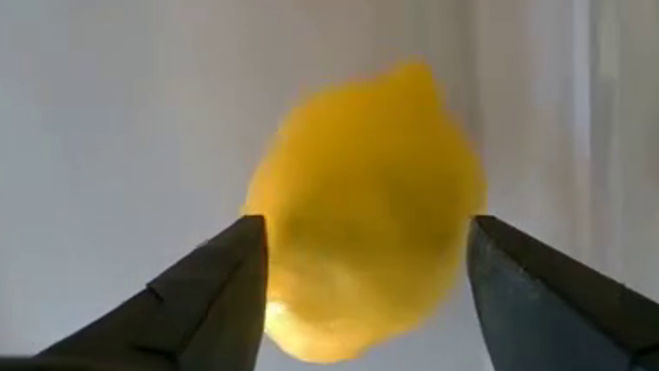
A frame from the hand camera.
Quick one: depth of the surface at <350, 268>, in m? 0.113 metres
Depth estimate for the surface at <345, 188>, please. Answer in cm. 11.5 centimetres
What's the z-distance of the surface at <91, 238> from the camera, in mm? 174 millimetres
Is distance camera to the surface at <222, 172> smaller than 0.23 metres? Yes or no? yes
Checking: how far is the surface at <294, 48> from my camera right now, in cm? 14.9 centimetres
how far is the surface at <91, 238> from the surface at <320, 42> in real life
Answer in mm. 93 millimetres
